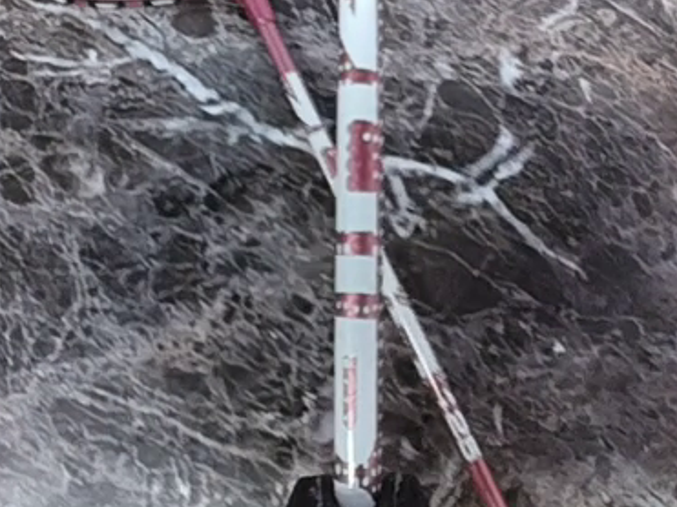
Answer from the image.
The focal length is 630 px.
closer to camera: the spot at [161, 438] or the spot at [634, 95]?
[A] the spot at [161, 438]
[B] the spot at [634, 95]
A
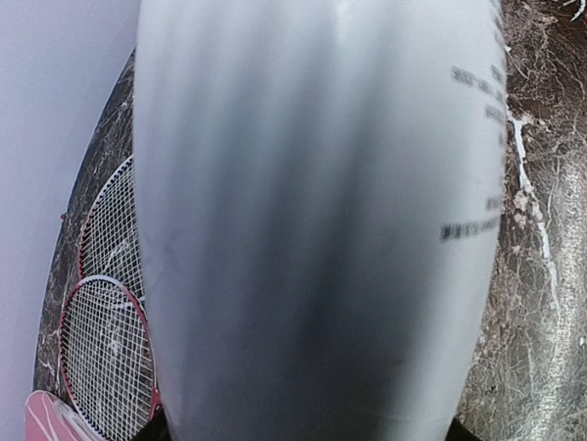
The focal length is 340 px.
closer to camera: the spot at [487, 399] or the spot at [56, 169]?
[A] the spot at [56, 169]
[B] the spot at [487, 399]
B
